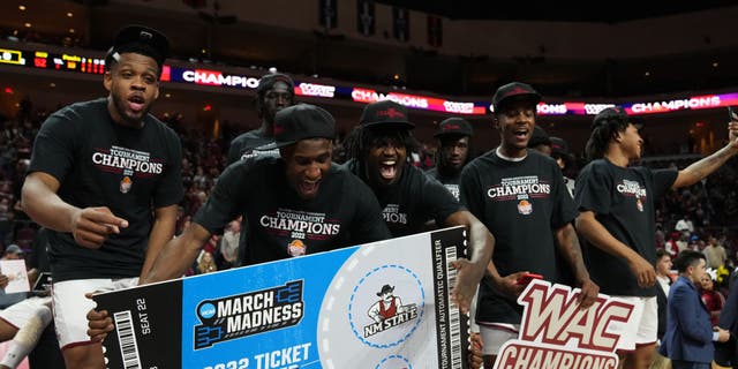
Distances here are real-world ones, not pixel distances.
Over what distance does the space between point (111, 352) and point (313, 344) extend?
0.66 meters

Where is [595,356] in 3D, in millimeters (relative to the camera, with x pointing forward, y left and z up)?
(3621, -1147, -873)

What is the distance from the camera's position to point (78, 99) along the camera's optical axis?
2514 cm

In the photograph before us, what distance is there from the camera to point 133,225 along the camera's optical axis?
3281 mm

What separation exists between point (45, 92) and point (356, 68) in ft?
42.9

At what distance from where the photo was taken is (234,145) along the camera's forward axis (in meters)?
4.96

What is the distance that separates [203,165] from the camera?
71.0 ft

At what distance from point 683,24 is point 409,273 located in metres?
34.1

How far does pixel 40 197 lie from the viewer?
2750 mm

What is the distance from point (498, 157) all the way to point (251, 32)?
25294 mm

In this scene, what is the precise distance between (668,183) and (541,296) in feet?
6.74

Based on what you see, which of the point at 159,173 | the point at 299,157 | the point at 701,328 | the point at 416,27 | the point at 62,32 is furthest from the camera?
the point at 416,27

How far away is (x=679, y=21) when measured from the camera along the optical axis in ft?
107

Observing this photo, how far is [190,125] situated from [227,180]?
25.5 m

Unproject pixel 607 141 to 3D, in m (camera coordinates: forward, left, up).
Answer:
(4.86, -1.62, 0.29)

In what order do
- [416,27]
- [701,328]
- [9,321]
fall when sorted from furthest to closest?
[416,27]
[701,328]
[9,321]

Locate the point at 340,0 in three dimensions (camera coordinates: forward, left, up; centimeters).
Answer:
(2905, 115, 747)

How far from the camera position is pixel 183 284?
2.27m

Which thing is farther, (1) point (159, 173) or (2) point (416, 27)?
(2) point (416, 27)

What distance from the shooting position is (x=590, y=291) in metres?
3.59

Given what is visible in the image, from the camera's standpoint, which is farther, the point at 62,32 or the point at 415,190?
the point at 62,32

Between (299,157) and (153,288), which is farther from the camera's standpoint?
(299,157)

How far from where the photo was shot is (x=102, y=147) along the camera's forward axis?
10.3 feet
